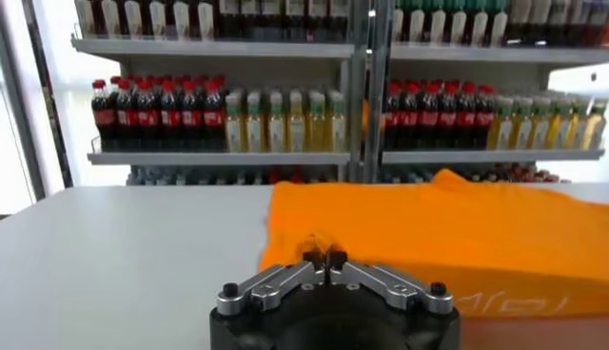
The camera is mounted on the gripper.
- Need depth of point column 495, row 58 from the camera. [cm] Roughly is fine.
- Maybe 108 cm.
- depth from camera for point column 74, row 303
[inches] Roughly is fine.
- About 11 in from the camera.
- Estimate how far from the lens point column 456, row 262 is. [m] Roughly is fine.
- The depth is 0.34 m.
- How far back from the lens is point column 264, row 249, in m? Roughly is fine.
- Estimated at 0.37 m.
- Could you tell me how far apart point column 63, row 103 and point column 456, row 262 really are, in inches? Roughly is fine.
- About 76 in apart.
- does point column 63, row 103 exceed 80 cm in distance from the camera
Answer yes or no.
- Yes.
